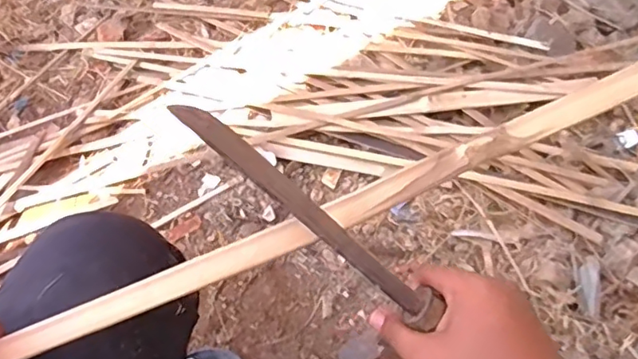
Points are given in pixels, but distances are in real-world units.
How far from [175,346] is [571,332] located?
626mm

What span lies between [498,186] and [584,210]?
134 millimetres

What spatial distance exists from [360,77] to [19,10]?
0.795 m

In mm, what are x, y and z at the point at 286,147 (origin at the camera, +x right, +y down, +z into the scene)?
(-64, -58, 1005)

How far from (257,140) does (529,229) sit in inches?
18.58

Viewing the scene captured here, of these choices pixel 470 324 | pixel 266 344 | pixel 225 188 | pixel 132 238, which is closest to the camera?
pixel 470 324

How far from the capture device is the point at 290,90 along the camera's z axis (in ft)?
3.456

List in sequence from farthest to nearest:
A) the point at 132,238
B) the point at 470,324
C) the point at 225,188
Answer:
the point at 225,188 → the point at 132,238 → the point at 470,324

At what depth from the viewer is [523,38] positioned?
114.3 centimetres

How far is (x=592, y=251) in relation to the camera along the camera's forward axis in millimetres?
918

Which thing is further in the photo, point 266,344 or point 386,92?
point 386,92

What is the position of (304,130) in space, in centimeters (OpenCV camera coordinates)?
(-3.2, -8.7, 99.4)

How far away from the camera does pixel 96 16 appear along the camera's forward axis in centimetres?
120.2

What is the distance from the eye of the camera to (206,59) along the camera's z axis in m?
1.092

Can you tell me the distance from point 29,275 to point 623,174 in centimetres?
93.0

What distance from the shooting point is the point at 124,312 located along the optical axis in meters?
0.382

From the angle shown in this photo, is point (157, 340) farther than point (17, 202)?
No

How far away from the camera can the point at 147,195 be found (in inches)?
38.73

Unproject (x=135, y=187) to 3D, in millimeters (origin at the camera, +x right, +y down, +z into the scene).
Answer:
(-340, 15, 989)

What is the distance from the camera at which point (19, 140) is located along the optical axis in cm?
100.1

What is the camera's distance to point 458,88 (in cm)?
103.4

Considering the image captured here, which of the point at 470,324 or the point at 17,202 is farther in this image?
the point at 17,202

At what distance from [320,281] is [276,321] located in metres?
0.101
